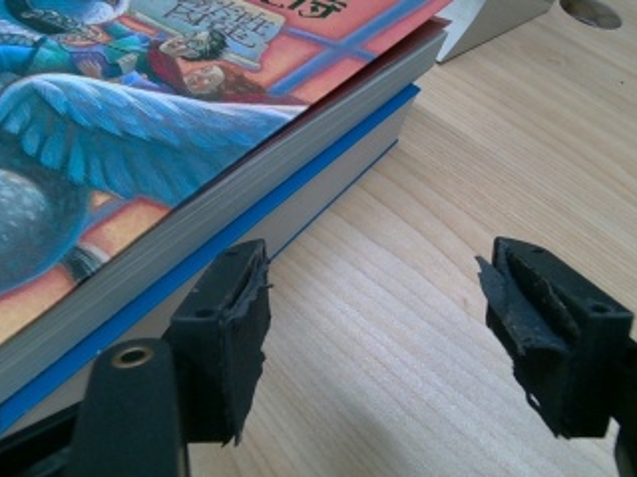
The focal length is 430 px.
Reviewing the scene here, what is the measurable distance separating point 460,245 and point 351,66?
0.282 ft

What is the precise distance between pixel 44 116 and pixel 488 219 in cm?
16.6

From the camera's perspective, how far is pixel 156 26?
0.152m

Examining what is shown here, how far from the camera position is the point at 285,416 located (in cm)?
13.3

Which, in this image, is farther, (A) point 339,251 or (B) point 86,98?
(A) point 339,251

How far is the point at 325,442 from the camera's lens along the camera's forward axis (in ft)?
0.424

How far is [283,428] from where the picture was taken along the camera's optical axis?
0.429ft

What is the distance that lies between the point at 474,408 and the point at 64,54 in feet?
0.573

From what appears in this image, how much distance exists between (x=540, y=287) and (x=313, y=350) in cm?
8.4

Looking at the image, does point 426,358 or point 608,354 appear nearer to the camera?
point 608,354

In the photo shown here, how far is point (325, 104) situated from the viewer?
0.434 feet

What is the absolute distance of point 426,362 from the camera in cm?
14.6

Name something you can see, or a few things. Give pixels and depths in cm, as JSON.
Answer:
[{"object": "book", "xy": [122, 128], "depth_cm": 12.2}]

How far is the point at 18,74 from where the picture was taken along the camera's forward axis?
0.134 meters

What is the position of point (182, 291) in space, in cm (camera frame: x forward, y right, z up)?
(12.0, -3.7, -1.4)

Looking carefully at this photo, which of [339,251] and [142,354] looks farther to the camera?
[339,251]

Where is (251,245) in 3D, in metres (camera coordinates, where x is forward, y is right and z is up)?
(0.106, -0.016, -0.002)

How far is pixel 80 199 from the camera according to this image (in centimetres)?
10.6
